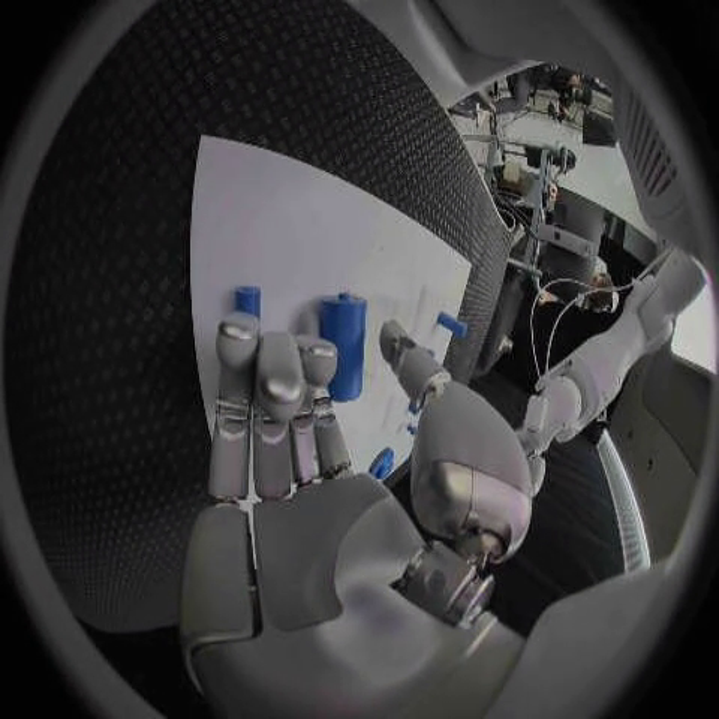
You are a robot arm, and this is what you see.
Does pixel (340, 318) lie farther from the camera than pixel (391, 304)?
No
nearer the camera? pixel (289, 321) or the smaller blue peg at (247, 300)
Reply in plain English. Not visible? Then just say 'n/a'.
The smaller blue peg at (247, 300), by the look of it.
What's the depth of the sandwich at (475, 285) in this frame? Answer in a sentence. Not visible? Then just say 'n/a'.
n/a
